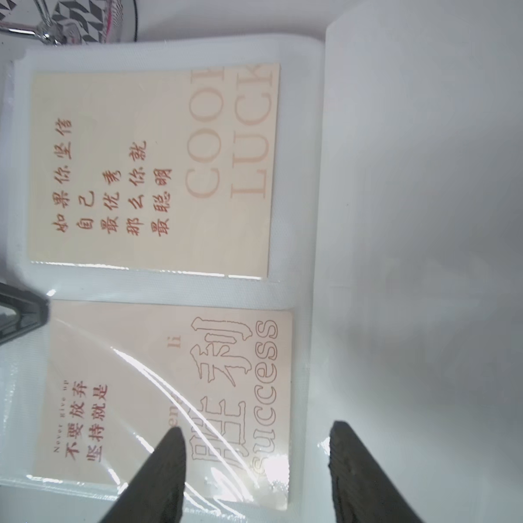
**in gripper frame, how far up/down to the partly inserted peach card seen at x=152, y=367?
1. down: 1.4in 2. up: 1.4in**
1

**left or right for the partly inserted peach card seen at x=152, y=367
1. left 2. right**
1

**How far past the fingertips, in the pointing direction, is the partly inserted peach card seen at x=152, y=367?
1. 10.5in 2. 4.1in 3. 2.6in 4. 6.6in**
3

